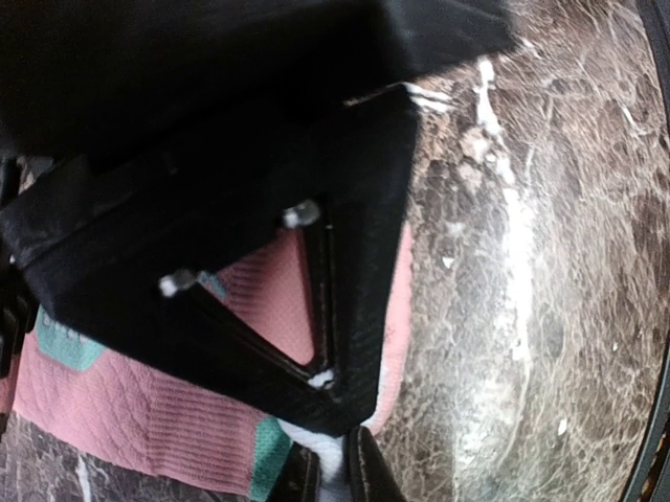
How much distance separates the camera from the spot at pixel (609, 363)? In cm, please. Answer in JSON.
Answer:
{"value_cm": 9.5}
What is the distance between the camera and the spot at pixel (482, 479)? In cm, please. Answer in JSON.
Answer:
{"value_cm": 9.4}
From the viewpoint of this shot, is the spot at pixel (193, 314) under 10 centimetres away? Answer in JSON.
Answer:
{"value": true}
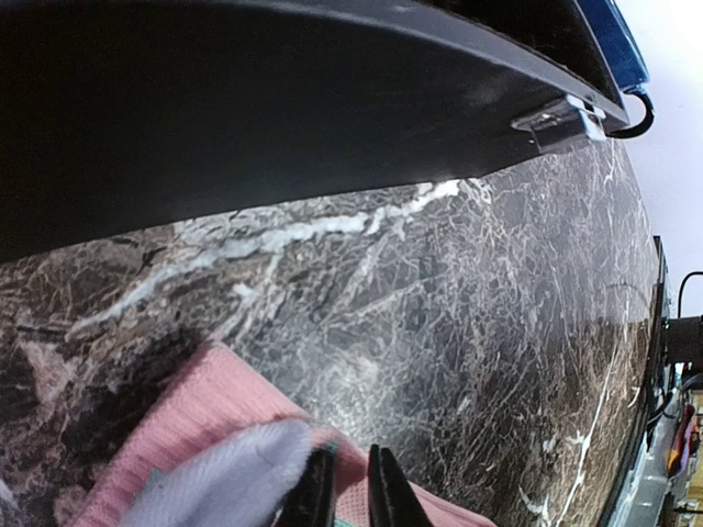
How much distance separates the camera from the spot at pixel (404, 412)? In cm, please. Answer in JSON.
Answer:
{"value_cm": 12.2}
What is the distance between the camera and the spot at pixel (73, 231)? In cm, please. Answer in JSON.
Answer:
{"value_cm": 6.3}
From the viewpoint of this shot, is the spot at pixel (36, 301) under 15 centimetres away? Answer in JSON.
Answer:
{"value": true}
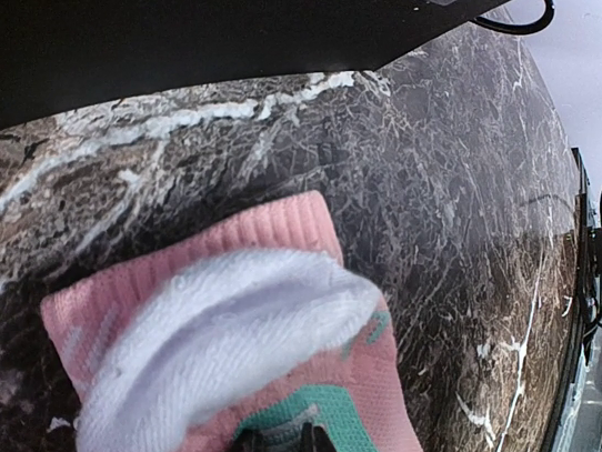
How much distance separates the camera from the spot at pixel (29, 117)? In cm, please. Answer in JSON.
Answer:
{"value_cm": 7.2}
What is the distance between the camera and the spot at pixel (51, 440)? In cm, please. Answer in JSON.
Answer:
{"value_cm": 6.4}
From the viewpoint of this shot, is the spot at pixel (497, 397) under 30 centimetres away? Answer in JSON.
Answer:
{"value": true}
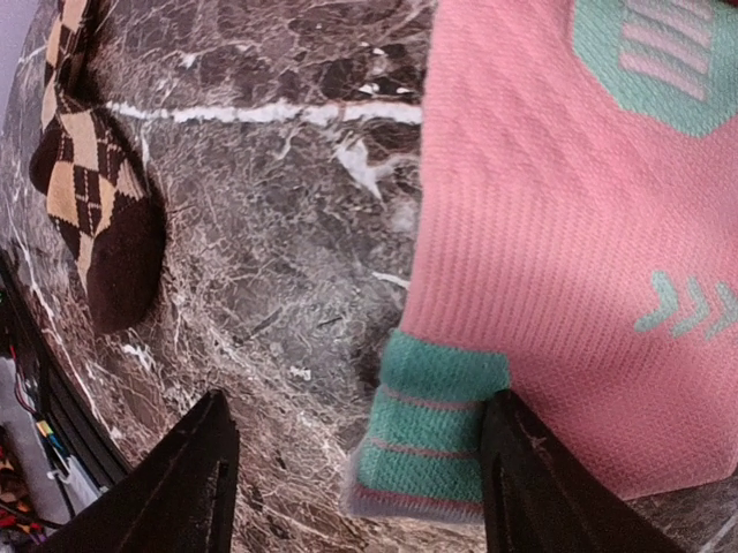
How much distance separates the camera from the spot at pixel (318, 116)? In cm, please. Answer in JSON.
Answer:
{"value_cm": 11.2}
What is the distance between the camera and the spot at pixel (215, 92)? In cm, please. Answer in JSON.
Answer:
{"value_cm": 13.1}
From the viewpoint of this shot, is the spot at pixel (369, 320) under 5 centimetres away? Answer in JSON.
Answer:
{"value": false}
